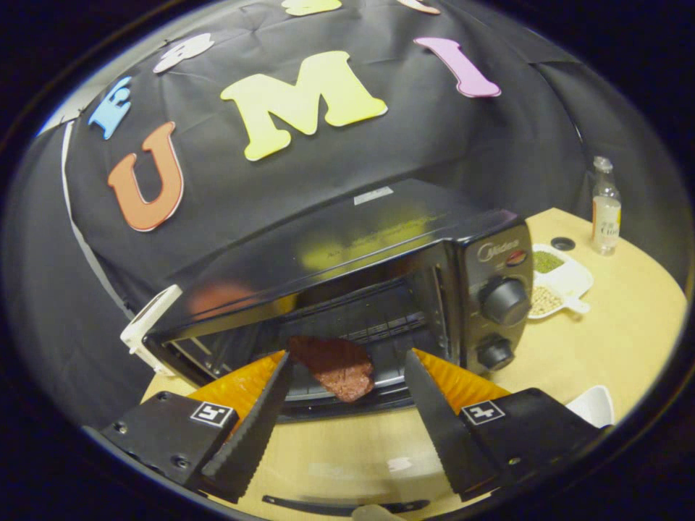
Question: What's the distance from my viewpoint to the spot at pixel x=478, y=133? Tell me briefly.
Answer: About 43.9 centimeters.

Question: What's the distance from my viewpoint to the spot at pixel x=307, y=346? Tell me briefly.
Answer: About 24.0 centimeters.

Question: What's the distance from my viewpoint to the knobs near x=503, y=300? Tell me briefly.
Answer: About 10.7 centimeters.

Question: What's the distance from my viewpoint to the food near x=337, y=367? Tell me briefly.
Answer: About 20.3 centimeters.

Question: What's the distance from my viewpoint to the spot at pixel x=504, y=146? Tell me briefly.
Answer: About 44.9 centimeters.

